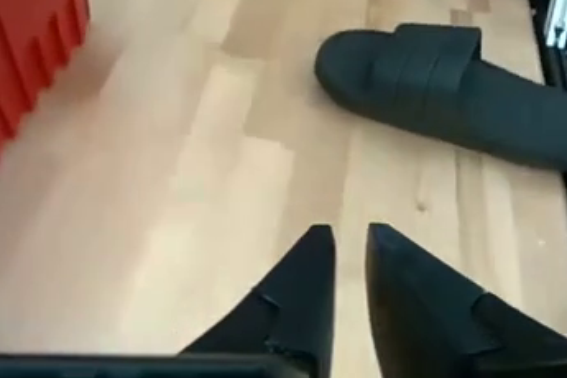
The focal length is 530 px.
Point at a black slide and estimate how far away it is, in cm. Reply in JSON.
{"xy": [408, 76], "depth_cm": 45.4}
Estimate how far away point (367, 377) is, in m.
0.352
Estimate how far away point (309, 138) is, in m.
0.477
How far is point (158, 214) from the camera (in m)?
0.418
